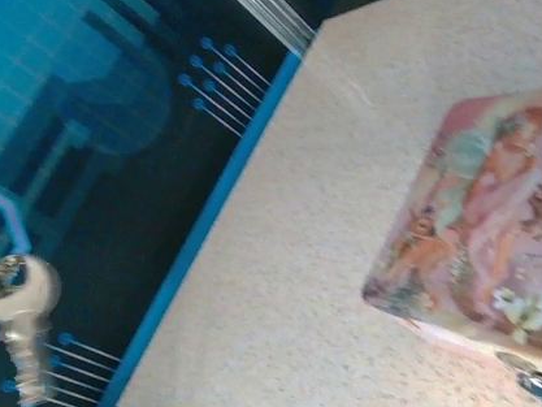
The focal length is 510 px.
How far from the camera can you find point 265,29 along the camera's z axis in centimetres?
94.1

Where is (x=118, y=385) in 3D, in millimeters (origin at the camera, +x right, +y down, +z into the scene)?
(-242, 290, 794)

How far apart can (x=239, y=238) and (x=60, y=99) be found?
33.5cm

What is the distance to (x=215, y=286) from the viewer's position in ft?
2.300

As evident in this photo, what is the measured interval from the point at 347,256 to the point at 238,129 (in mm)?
456

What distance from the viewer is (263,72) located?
94.4 centimetres

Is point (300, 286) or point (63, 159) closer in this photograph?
point (300, 286)

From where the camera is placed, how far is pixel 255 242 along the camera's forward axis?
2.243 feet

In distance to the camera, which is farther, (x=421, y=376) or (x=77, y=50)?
(x=77, y=50)

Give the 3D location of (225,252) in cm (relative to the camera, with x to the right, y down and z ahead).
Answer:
(-6.5, 7.2, 73.0)

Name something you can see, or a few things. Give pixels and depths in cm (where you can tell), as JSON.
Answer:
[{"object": "key", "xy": [26, 320]}, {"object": "bench", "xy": [299, 307], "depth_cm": 54.5}]

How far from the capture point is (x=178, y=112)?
86.3 centimetres

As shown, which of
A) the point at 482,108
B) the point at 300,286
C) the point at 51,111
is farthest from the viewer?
the point at 51,111

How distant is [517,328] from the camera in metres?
0.266

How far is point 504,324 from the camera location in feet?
0.894

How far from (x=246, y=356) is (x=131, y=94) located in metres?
0.468

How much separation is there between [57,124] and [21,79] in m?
0.074

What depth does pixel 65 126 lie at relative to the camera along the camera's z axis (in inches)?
30.34
